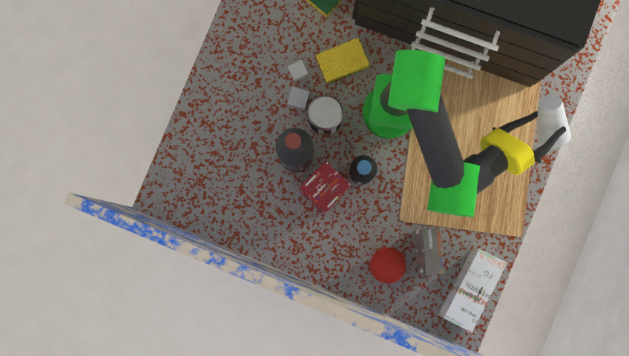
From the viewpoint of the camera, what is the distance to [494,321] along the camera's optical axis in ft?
10.395

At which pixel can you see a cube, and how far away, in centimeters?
(298, 99), 231.9 centimeters

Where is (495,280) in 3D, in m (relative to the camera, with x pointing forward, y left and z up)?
(2.229, -0.374, -0.212)

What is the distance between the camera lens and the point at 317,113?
2245mm

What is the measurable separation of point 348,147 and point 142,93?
1.060 metres

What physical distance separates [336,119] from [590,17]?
0.572 metres

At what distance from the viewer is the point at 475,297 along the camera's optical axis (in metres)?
2.226

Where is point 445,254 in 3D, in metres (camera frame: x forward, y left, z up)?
(2.335, -0.283, -0.164)

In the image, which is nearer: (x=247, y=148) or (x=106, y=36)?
(x=247, y=148)

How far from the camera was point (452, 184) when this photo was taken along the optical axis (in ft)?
6.510

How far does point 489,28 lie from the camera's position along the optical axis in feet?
6.504

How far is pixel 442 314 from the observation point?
2271mm

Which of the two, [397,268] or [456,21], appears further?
[397,268]

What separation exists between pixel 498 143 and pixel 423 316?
0.468 metres

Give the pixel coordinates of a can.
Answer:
[325, 115]

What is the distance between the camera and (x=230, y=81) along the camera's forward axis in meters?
2.361

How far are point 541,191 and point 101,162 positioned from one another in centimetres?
141.4

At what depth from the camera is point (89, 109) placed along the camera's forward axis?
321.2cm

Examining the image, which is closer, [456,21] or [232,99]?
[456,21]
